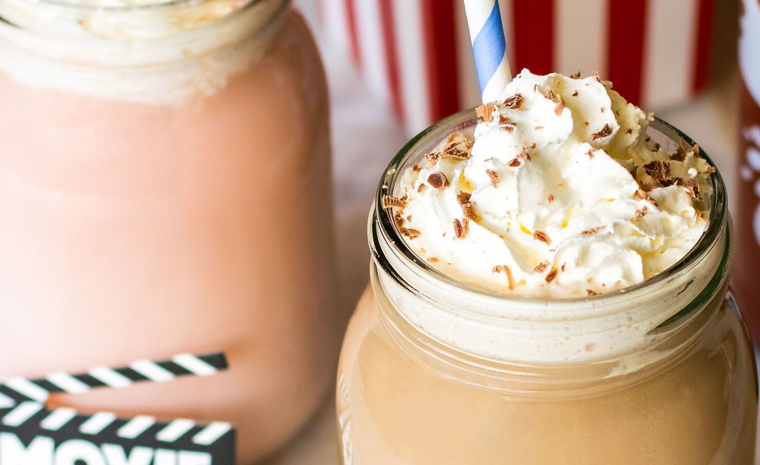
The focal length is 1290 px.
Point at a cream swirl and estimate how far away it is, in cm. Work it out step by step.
Position in the image: (554, 193)
Edges: (401, 202), (707, 184)
Apparent size = √((707 − 401)² + (202 − 184)²) = 307 px
True size ≈ 5.9 cm
Distance from the camera = focal length × true size ÷ apparent size = 1290 × 5.9 ÷ 307 = 24.8 cm
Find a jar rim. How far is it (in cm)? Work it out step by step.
Position in the image: (503, 297)
Edges: (375, 205), (722, 230)
Apparent size = √((722 − 375)² + (230 − 205)²) = 348 px
True size ≈ 6.8 cm
Distance from the camera = focal length × true size ÷ apparent size = 1290 × 6.8 ÷ 348 = 25.2 cm
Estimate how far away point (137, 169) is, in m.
0.298
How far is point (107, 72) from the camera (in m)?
0.298
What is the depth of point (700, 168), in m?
0.263
